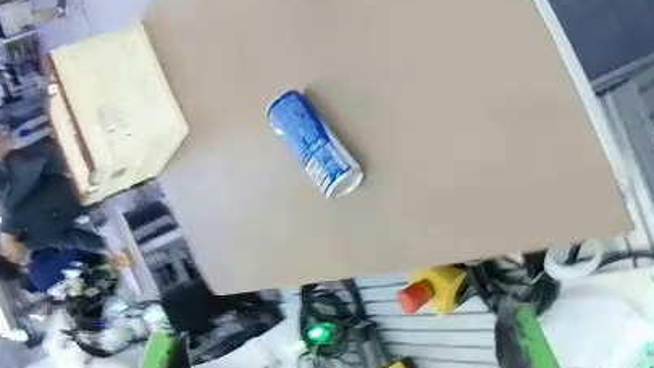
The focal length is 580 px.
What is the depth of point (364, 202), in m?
0.70
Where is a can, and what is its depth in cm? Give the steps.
Position in the image: (327, 160)
Opposite edges: (276, 97), (350, 191)
Size in the image = √((350 − 276)² + (191 − 97)²) = 120 px
Real size ≈ 14.2 cm
Depth = focal length × real size / size in the image = 580 × 14.2 / 120 = 68.6 cm
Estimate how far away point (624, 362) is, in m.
0.53
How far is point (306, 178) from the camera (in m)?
0.80
